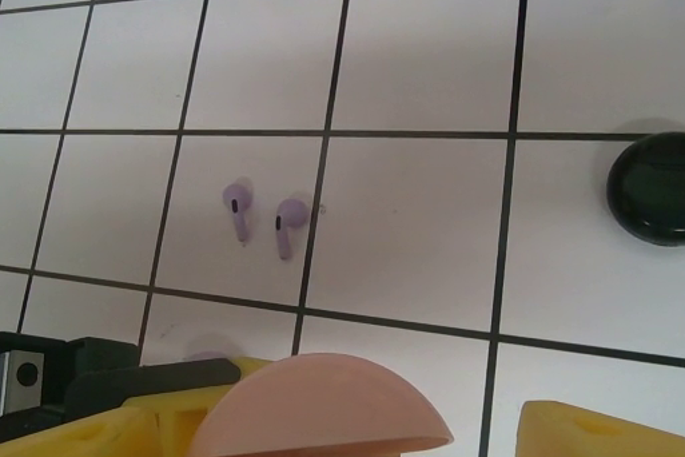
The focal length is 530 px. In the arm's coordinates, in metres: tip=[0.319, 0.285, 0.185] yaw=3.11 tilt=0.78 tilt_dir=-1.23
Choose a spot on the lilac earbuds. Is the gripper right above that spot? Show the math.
Lilac earbuds: at (291, 214)
Spot straight below the gripper: (337, 431)
Gap right in the picture ≈ -0.081 m
Gap up in the picture ≈ 0.094 m
Picture right, in the arm's axes = (cos(yaw), sin(yaw)) = (cos(3.11), sin(3.11)) = (-1.000, 0.032)
Picture up, in the arm's axes = (-sin(yaw), cos(yaw)) = (-0.032, -1.000)
Move = gap right × picture right + gap up × picture up = -0.081 × (-1.000, 0.032) + 0.094 × (-0.032, -1.000) = (0.078, -0.097) m
New position = tip + move = (0.319, 0.285) + (0.078, -0.097) = (0.397, 0.188) m
Length of the move = √(0.078² + (-0.097)²) = 0.124 m
Lined up (within 0.02 m)? 0.124 ≥ 0.02, so no
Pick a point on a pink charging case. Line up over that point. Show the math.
Pink charging case: at (319, 424)
Spot straight below the gripper: (337, 431)
Gap right in the picture ≈ -0.001 m
Gap up in the picture ≈ 0.001 m
Picture right, in the arm's axes = (cos(yaw), sin(yaw)) = (cos(3.11), sin(3.11)) = (-1.000, 0.032)
Picture up, in the arm's axes = (-sin(yaw), cos(yaw)) = (-0.032, -1.000)
Move = gap right × picture right + gap up × picture up = -0.001 × (-1.000, 0.032) + 0.001 × (-0.032, -1.000) = (0.001, -0.001) m
New position = tip + move = (0.319, 0.285) + (0.001, -0.001) = (0.320, 0.284) m
Length of the move = √(0.001² + (-0.001)²) = 0.001 m
Lined up before moving (within 0.02 m)? 0.001 < 0.02, so yes
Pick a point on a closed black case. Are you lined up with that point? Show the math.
Closed black case: at (676, 187)
Spot straight below the gripper: (337, 431)
Gap right in the picture ≈ 0.097 m
Gap up in the picture ≈ 0.082 m
Picture right, in the arm's axes = (cos(yaw), sin(yaw)) = (cos(3.11), sin(3.11)) = (-1.000, 0.032)
Picture up, in the arm's axes = (-sin(yaw), cos(yaw)) = (-0.032, -1.000)
Move = gap right × picture right + gap up × picture up = 0.097 × (-1.000, 0.032) + 0.082 × (-0.032, -1.000) = (-0.100, -0.079) m
New position = tip + move = (0.319, 0.285) + (-0.100, -0.079) = (0.219, 0.206) m
Length of the move = √((-0.100)² + (-0.079)²) = 0.127 m
Lined up (within 0.02 m)? 0.127 ≥ 0.02, so no
